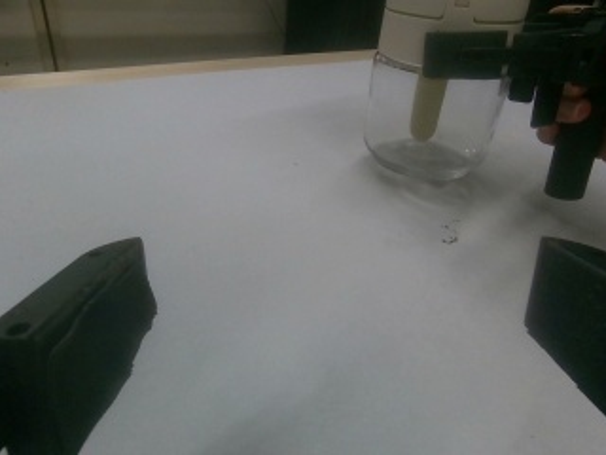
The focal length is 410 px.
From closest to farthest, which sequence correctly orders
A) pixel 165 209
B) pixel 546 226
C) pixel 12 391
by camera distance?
pixel 12 391, pixel 165 209, pixel 546 226

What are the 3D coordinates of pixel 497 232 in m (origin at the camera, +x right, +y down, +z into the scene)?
(0.121, 0.003, 0.258)

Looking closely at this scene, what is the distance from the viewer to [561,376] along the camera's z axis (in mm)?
176

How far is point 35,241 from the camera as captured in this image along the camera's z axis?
192 mm

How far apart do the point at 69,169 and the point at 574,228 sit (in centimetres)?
32.6

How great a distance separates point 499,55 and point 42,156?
0.871 ft

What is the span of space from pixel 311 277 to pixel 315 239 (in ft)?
0.098

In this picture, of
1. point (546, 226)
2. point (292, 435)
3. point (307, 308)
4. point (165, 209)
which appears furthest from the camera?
point (546, 226)

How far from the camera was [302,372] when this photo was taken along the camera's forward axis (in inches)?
6.24

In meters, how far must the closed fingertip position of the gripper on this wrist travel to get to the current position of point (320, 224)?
0.124

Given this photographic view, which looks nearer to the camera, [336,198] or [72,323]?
[72,323]

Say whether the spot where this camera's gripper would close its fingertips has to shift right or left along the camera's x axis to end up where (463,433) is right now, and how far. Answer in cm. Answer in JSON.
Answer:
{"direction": "right", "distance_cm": 5.0}

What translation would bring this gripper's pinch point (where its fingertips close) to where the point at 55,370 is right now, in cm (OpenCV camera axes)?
(-4.2, 1.3, -5.7)

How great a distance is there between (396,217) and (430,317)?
0.261ft

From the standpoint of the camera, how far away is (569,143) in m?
0.247

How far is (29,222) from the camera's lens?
0.202 m

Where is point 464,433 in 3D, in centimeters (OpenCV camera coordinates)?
(5.8, 7.4, 14.9)

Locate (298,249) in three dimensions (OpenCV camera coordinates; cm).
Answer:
(-0.3, 1.1, 21.7)

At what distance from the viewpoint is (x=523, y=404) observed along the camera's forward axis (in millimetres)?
162

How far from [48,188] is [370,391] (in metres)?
0.201

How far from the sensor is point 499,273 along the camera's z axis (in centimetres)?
22.5

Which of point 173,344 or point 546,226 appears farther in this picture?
point 546,226

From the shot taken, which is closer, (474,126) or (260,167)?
(474,126)

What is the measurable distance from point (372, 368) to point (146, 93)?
0.995 ft

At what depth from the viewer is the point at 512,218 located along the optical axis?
274 mm

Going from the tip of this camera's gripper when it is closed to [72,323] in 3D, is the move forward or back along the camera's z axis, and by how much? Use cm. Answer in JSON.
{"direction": "back", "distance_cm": 5.2}

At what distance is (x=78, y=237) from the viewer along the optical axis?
0.199m
